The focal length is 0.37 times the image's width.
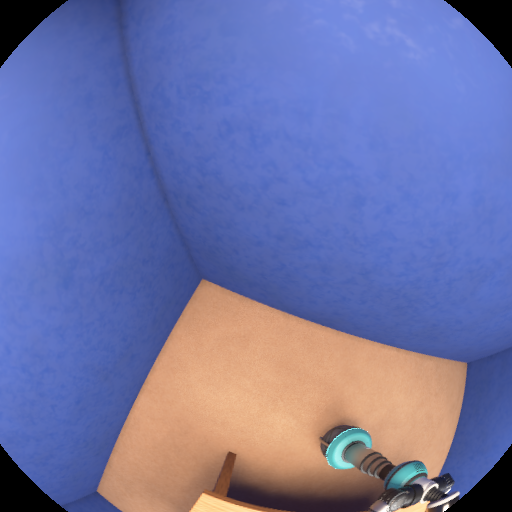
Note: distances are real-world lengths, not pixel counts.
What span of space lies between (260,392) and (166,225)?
4.830ft

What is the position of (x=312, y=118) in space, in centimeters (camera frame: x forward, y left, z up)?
(43.7, -16.3, 39.7)

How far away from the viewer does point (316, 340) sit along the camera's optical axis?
5.107ft

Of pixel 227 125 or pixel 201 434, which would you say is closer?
pixel 227 125

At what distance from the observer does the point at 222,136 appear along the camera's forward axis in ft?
1.960

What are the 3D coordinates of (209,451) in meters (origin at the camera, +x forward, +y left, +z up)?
(0.963, 0.389, -1.633)

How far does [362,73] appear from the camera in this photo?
26.8 cm

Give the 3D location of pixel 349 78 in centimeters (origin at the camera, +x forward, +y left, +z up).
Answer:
(29.6, -23.9, 45.4)

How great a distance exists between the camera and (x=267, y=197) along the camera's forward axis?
758mm

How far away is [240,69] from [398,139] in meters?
0.498

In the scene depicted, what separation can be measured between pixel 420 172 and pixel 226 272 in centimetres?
140.6

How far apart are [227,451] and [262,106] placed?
215.1 cm

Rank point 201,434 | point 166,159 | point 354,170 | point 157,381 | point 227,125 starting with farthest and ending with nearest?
point 157,381
point 201,434
point 166,159
point 227,125
point 354,170

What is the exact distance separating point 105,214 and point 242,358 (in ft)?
4.769

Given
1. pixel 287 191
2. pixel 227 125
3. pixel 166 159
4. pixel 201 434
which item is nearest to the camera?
pixel 227 125

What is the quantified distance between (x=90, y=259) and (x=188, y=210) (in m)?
0.615

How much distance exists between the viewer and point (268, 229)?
2.997 feet

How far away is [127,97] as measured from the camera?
486mm

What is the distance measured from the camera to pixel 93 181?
0.548m

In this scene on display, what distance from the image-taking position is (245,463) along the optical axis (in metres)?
0.908

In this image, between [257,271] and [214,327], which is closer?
[257,271]

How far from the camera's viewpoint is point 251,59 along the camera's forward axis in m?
0.337

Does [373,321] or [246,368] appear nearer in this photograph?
[373,321]
